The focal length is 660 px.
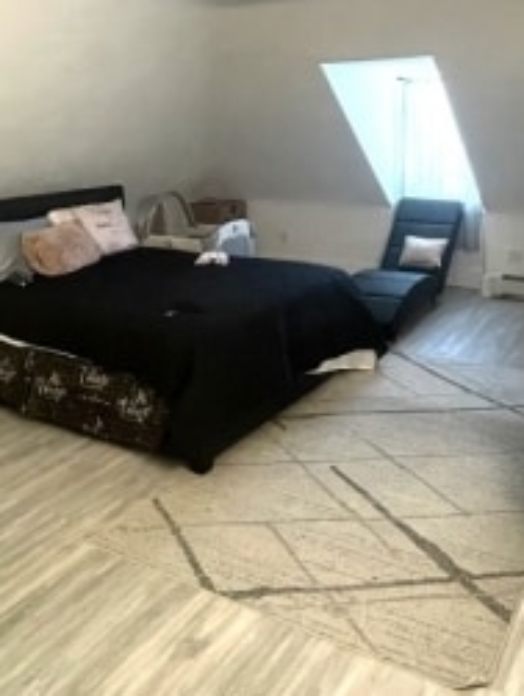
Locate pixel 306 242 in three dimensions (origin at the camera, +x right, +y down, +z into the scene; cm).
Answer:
(44, -106, 624)

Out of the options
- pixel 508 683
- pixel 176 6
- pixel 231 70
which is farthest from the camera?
pixel 231 70

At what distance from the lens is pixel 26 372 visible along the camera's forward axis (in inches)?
144

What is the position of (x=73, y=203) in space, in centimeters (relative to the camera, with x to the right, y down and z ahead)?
(-133, -108, 478)

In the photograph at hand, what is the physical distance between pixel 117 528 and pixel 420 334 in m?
2.58

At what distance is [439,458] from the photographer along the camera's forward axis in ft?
10.2

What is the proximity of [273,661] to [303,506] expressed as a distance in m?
0.75

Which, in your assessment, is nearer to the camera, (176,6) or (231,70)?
(176,6)

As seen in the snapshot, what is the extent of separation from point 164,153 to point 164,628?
3.93 metres

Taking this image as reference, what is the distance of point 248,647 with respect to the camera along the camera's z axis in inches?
87.3

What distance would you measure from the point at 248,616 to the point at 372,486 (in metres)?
0.83

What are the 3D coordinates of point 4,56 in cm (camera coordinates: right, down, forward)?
(-140, -160, 347)

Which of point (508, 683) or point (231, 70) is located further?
point (231, 70)

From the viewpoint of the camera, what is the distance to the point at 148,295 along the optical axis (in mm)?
3654

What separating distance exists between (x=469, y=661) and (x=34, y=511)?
1.72 m

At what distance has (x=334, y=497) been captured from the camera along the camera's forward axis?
9.48ft

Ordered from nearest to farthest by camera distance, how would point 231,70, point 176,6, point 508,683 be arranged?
point 508,683
point 176,6
point 231,70

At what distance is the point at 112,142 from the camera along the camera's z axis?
4.79 m

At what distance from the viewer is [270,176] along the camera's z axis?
5904mm

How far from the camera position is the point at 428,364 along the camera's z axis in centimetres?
413

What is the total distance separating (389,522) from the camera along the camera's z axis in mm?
2720

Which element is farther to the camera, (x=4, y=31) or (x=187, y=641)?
(x=4, y=31)

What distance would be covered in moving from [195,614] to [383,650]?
592mm
